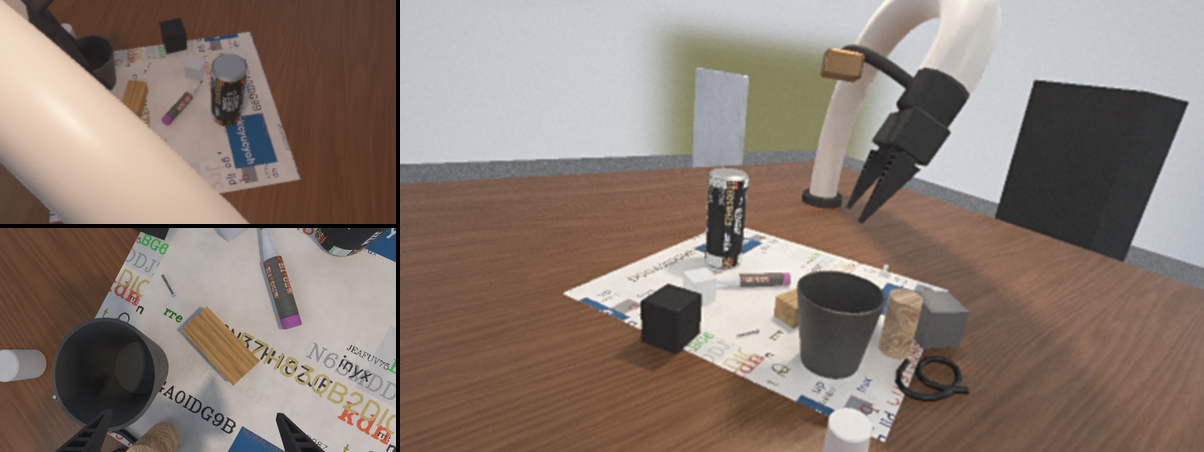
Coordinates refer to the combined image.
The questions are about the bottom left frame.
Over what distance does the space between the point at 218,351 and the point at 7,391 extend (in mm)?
252

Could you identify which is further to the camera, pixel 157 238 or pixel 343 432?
pixel 157 238

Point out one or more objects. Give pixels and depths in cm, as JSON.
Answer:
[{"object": "cylinder", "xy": [158, 439], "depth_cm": 22.6}, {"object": "marker", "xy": [279, 283], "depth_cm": 24.5}, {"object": "cup", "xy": [108, 372], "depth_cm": 26.8}, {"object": "block", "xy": [220, 345], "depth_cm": 24.2}, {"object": "bolt", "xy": [168, 286], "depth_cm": 27.5}]

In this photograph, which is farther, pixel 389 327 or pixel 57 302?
pixel 57 302

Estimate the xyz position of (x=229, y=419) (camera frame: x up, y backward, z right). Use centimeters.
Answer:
(-8.1, -26.4, 3.3)

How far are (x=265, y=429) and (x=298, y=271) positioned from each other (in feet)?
0.527

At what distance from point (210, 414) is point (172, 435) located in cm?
4.5

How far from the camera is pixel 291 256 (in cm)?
26.2

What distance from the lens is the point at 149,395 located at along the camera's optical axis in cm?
25.2

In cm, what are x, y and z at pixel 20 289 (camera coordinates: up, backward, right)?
(5.9, -30.4, -20.9)

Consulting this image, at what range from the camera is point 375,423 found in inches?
9.66

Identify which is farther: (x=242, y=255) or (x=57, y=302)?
(x=57, y=302)

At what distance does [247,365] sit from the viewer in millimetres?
238

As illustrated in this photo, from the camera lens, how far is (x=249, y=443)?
0.261 m

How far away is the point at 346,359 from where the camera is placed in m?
0.251

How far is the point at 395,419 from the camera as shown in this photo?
0.797 ft

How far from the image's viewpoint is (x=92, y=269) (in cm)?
29.2

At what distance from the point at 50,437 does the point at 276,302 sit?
0.284 metres
